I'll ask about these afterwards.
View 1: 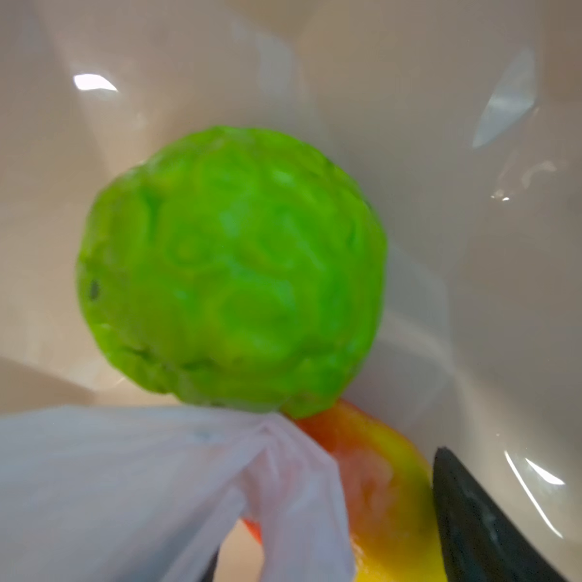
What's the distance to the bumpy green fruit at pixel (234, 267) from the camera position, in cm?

6.2 centimeters

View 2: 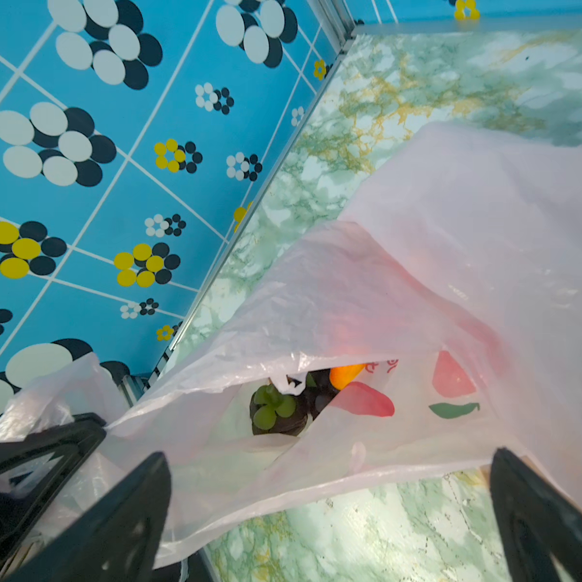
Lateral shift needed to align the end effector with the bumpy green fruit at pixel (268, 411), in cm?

Left: 5.3 centimeters

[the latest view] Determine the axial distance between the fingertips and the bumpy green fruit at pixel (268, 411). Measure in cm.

15.9 centimeters

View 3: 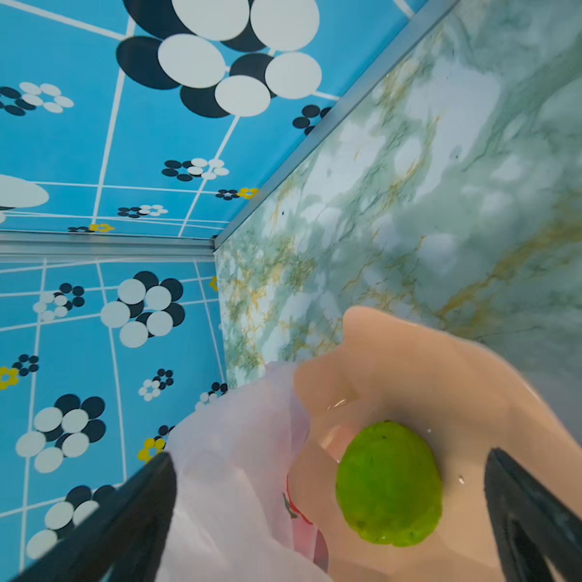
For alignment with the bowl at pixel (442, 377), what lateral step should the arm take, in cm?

Right: 7.5 centimeters

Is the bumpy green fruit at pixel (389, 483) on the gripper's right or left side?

Right

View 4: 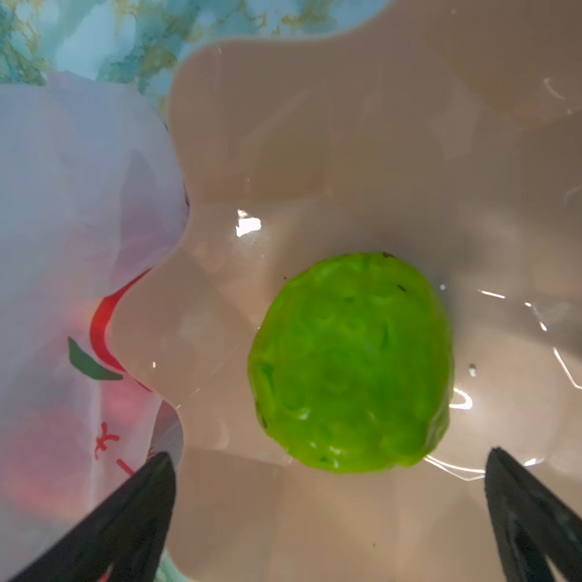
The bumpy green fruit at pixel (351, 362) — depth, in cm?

8.8 centimeters

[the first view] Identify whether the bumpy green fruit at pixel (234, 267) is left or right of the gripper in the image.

Left

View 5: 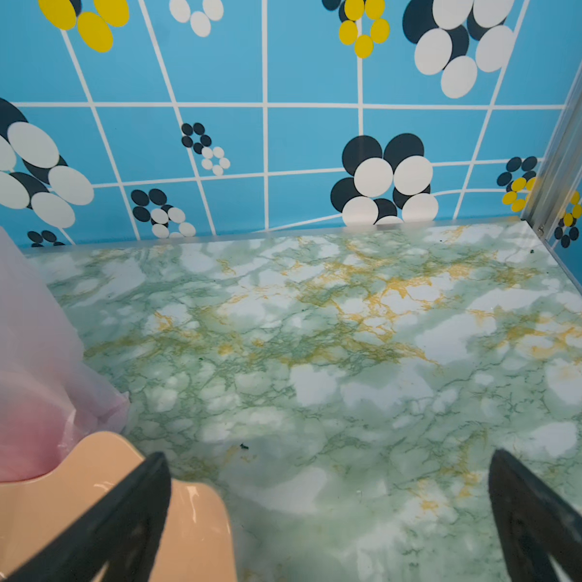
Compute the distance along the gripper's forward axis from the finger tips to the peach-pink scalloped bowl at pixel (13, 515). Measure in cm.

6.9 centimeters

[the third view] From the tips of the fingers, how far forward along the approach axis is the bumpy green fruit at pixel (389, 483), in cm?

6.7 centimeters

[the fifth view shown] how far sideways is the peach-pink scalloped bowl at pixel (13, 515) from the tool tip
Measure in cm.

Left: 20.8 centimeters

